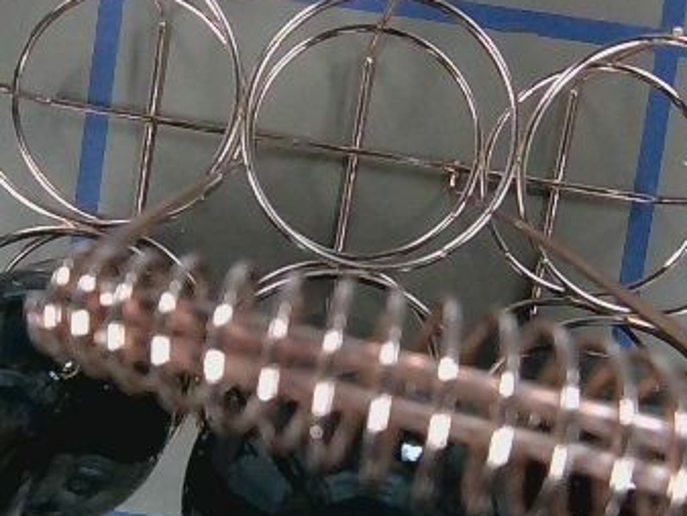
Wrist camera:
**does the camera sit more than 20cm from pixel x=657, y=455**
no

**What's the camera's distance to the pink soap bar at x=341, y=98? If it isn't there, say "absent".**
absent

**Compared with the twisted handle bar at x=459, y=417, is pixel x=396, y=82 farther from the camera? If it isn't there, say "absent".**
yes

**Depth estimate for pixel x=123, y=123, please.**
40.1cm

